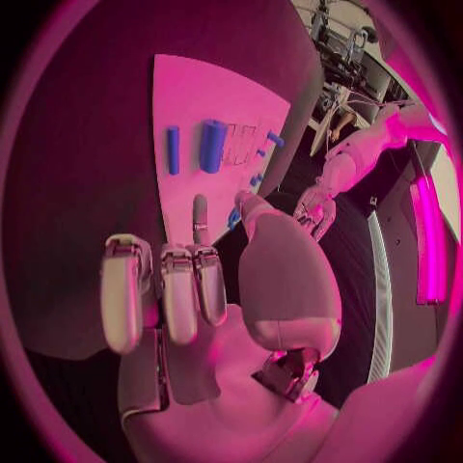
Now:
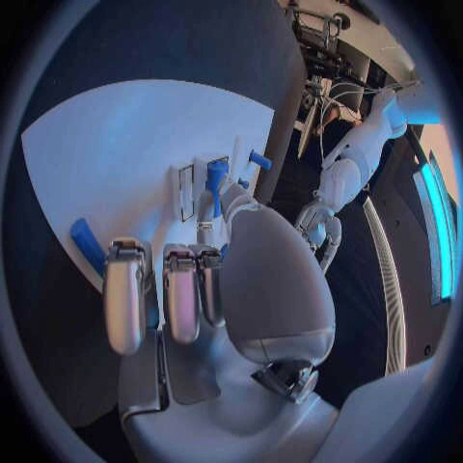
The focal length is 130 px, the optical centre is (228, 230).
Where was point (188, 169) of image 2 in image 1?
[230, 126]
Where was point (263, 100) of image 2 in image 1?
[282, 94]
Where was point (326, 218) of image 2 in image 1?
[324, 200]
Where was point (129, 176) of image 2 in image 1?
[198, 116]
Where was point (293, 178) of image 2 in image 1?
[304, 175]
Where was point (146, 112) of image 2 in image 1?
[214, 83]
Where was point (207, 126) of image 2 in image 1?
[243, 103]
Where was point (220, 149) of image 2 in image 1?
[248, 122]
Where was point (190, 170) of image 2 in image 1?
[231, 127]
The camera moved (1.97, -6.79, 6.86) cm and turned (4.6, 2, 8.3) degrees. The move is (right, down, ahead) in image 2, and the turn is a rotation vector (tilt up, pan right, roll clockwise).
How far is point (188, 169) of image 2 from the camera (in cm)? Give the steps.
Match in image 1: (230, 126)
Lens distortion: too large to triangulate
Estimated depth ≈ 12.6 cm
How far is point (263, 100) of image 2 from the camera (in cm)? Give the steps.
Match in image 1: (282, 94)
Lens distortion: too large to triangulate
Estimated depth ≈ 20.1 cm
